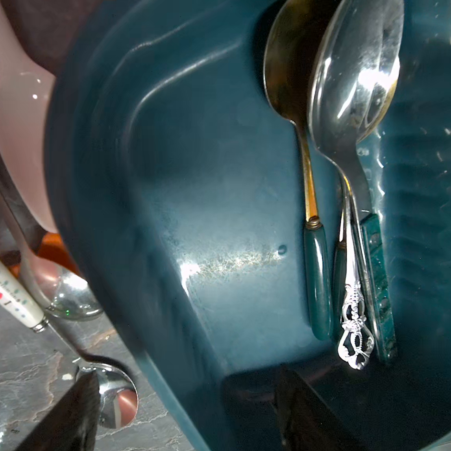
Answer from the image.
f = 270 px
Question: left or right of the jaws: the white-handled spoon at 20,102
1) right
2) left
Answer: 2

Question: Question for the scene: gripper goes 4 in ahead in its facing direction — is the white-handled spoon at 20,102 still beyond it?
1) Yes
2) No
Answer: 2

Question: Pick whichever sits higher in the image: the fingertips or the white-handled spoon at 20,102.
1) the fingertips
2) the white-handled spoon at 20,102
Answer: 2

